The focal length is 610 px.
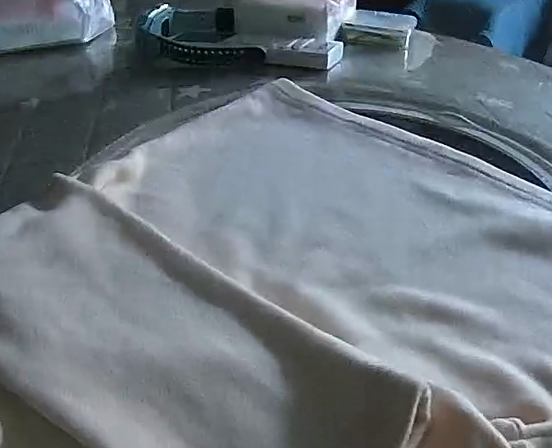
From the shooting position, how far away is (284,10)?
1.744 ft

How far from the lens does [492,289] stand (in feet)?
0.875

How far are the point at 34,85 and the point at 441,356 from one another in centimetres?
43.2

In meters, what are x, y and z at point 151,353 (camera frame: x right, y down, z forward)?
(-0.043, 0.044, 0.204)

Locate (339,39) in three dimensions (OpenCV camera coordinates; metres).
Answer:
(0.060, -0.183, 0.577)

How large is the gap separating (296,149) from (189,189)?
7.7 cm

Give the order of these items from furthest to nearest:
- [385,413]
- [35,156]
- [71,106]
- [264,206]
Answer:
[71,106], [35,156], [264,206], [385,413]

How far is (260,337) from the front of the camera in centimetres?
21.5

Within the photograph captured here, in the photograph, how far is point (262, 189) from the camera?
0.339 meters

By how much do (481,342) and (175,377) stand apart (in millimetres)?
125

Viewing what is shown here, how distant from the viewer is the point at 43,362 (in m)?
0.201

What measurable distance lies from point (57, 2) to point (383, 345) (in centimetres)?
52.0

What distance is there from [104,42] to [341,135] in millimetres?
333

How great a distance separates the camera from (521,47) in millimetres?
1549

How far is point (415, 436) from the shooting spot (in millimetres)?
170

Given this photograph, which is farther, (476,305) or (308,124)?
(308,124)

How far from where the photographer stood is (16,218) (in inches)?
10.93

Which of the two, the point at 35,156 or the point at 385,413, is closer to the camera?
the point at 385,413

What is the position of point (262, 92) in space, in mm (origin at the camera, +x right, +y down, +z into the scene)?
(-10, -97, 439)

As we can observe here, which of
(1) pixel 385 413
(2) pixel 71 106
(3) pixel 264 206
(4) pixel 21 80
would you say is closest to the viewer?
(1) pixel 385 413

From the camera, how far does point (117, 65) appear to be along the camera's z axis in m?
0.535

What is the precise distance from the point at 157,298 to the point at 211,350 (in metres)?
0.034
